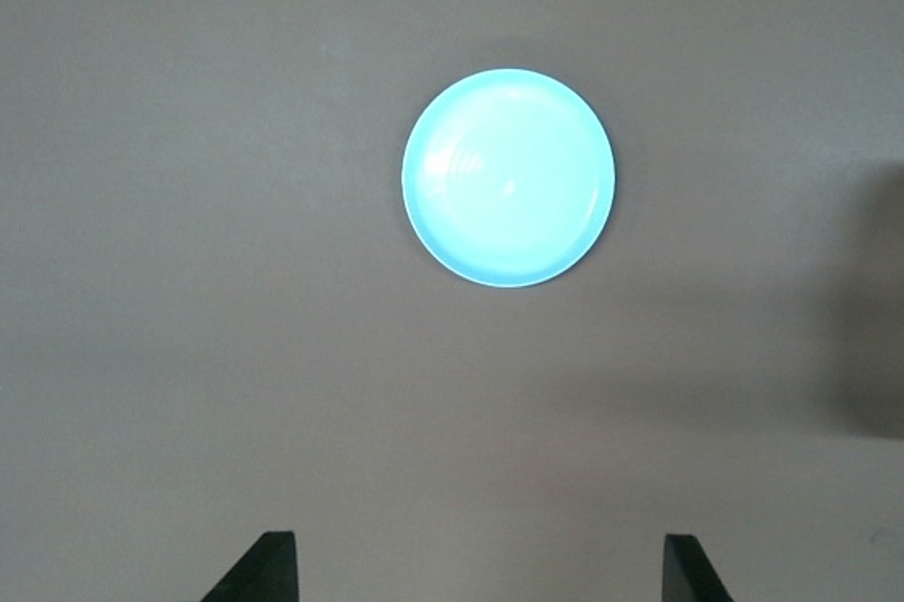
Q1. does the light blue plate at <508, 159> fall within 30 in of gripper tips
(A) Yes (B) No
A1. (A)

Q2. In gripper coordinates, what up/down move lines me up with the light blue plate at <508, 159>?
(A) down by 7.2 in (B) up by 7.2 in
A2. (B)

